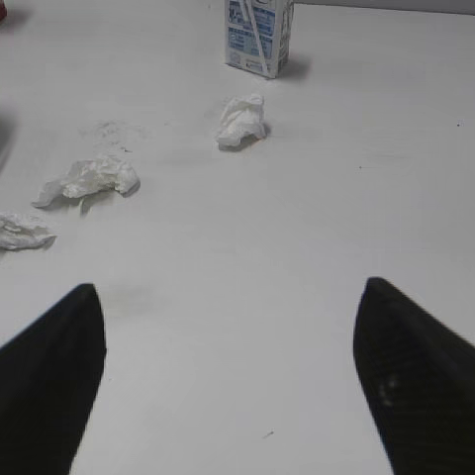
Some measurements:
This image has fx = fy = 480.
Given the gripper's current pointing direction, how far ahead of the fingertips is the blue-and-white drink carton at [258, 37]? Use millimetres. about 408 mm
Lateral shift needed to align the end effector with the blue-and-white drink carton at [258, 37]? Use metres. 0.033 m to the right
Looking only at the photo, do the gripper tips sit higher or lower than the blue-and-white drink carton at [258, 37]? lower
